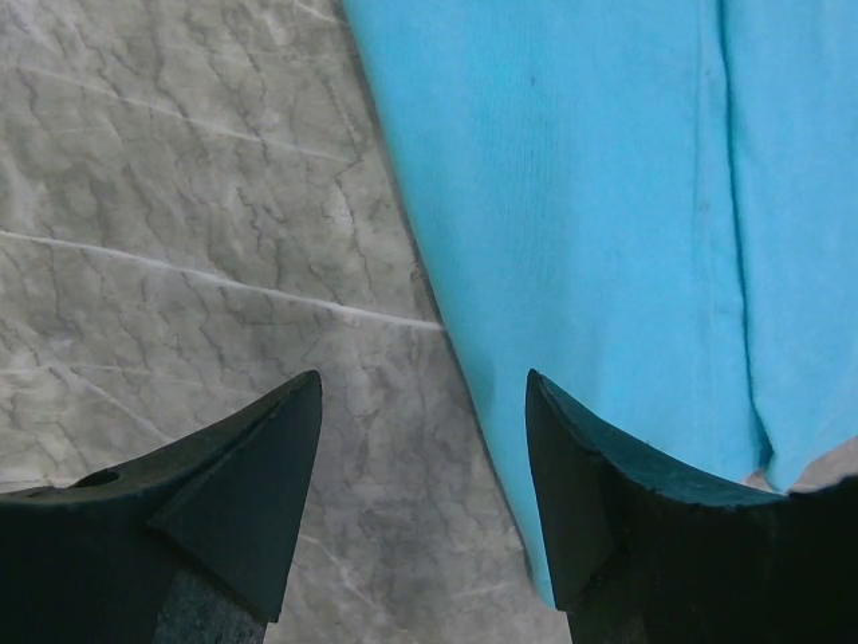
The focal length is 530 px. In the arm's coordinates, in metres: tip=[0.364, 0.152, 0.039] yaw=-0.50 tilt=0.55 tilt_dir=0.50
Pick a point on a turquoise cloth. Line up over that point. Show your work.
Turquoise cloth: pixel (626, 173)
Going straight down, the gripper lands at: (398, 344)
Error right in the image ≈ 0.077 m
Error up in the image ≈ 0.050 m
Image right, in the arm's axes = (cos(yaw), sin(yaw)) = (cos(-0.50), sin(-0.50)) = (0.878, -0.479)
Image up, in the arm's axes = (-sin(yaw), cos(yaw)) = (0.479, 0.878)
Move = error right · image right + error up · image up = 0.077 · (0.878, -0.479) + 0.050 · (0.479, 0.878) = (0.092, 0.007) m
Goal = tip + move = (0.364, 0.152) + (0.092, 0.007) = (0.456, 0.159) m
Distance to move = √(0.092² + 0.007²) = 0.092 m
Lined up to begin with (within 0.02 m)? 0.092 ≥ 0.02, so no
